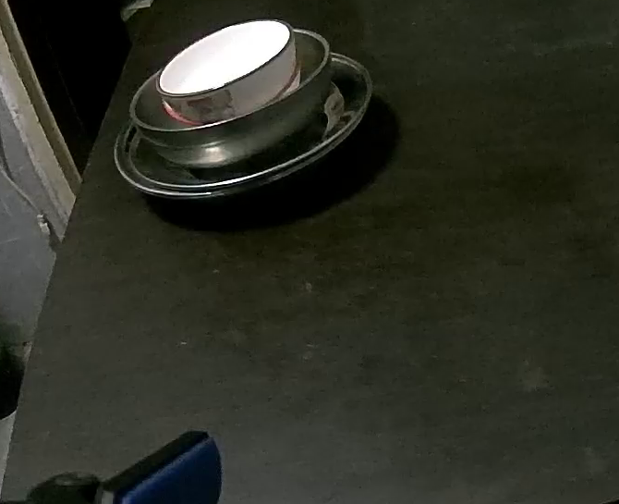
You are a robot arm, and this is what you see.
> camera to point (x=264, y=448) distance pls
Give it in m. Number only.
0.284
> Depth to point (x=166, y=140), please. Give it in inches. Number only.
15.2
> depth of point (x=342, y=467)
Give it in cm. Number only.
26.9
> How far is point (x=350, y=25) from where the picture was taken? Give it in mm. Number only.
572
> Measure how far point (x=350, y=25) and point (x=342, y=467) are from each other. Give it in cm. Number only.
41.5
